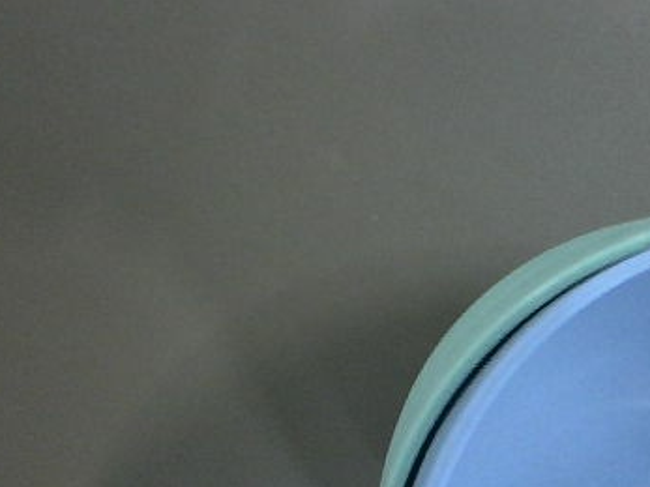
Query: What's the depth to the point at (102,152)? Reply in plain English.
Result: The point at (102,152) sits about 226mm away.
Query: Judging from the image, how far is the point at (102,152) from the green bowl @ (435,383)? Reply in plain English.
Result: ~109mm
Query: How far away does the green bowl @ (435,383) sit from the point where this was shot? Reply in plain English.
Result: Its depth is about 173mm.
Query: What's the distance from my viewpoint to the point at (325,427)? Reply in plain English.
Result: Maybe 240mm.
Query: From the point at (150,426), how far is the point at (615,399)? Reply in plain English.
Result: It's about 119mm.
